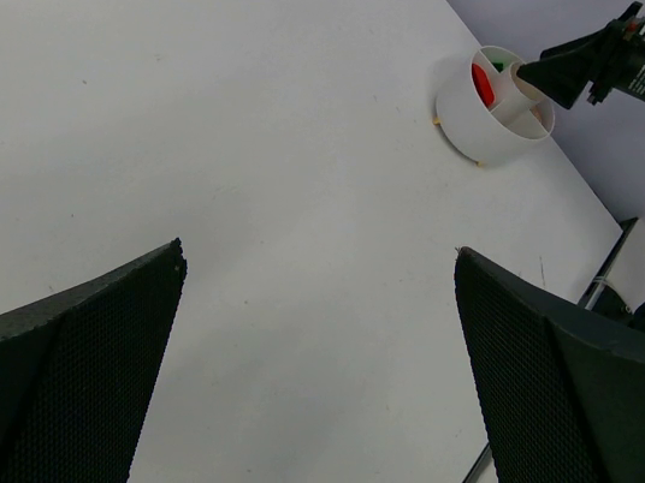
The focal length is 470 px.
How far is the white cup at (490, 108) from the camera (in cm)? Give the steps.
Physical span ≈ 13.8 cm
Opposite edges: (463, 70), (523, 153)
Span in pixels = √((523 − 463)² + (153 − 70)²) = 102 px
Depth = focal length × physical span ÷ span in pixels = 470 × 13.8 ÷ 102 = 63.6 cm
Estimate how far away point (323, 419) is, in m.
0.439
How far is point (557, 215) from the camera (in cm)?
71.9
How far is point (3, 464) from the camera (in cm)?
7.3
